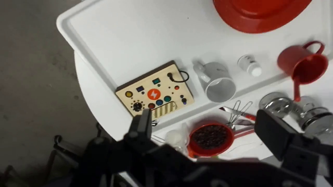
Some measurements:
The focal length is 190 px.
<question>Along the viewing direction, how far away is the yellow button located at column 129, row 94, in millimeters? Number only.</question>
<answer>568</answer>
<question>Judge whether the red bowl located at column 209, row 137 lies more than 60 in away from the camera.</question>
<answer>no</answer>
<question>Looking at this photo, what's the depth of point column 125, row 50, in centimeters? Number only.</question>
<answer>52.1</answer>
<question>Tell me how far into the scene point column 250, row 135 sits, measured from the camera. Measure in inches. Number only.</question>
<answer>28.5</answer>
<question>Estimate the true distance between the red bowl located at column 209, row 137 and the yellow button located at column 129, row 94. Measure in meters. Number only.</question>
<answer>0.325</answer>
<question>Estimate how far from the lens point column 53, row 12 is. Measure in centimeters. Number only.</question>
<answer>111.5</answer>
